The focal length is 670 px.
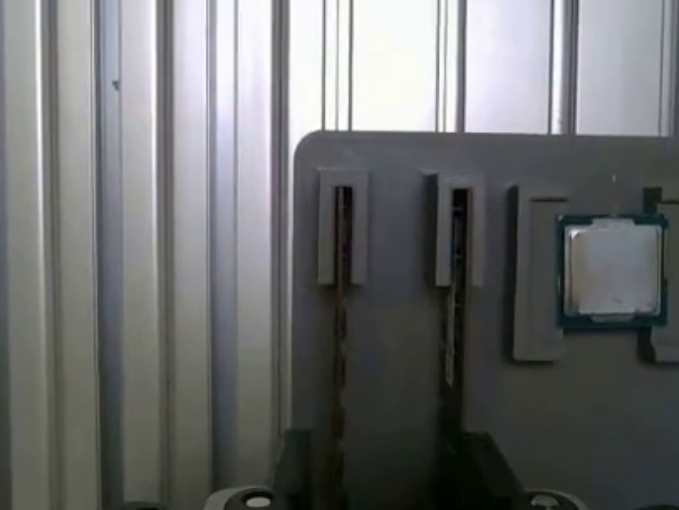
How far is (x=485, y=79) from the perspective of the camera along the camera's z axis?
0.222 m

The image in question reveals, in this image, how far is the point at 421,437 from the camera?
0.225 m

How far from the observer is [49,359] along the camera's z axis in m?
0.228

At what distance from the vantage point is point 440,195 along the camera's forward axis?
0.201 meters

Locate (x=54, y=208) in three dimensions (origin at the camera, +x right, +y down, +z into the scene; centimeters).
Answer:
(-9.7, -1.6, 22.5)

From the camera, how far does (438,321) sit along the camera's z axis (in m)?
0.222

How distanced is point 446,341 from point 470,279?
2.7cm

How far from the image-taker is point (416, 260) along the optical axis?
0.719 feet

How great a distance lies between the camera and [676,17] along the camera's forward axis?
0.222 meters

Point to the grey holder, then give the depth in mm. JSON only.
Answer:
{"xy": [607, 425], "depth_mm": 225}

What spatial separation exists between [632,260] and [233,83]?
14.2cm

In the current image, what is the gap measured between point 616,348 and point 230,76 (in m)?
0.159

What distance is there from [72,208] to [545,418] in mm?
176

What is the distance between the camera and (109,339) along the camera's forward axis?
9.00 inches

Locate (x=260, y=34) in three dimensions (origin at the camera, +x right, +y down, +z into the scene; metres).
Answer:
(-0.026, -0.074, 0.221)
